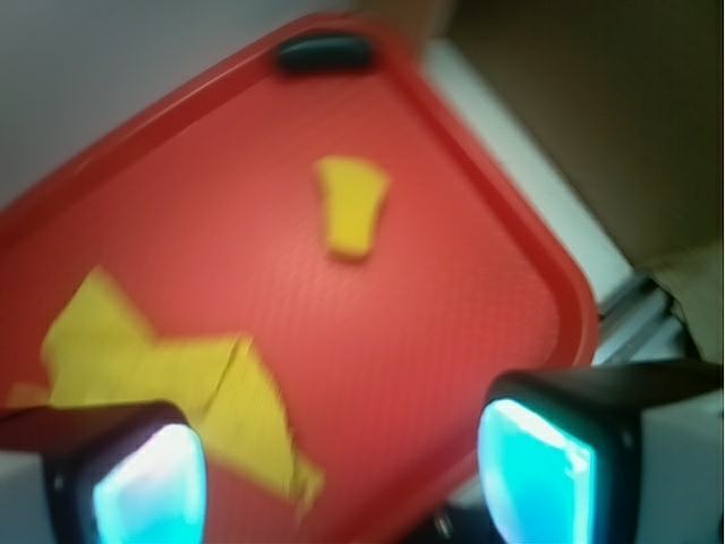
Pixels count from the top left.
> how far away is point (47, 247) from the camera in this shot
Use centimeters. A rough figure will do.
26 centimeters.
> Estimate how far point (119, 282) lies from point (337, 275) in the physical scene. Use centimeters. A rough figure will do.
15 centimeters.
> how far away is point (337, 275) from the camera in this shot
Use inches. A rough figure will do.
10 inches.
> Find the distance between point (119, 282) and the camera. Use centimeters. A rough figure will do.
25 centimeters.
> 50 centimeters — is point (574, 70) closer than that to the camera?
Yes.
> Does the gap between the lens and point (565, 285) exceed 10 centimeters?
Yes.
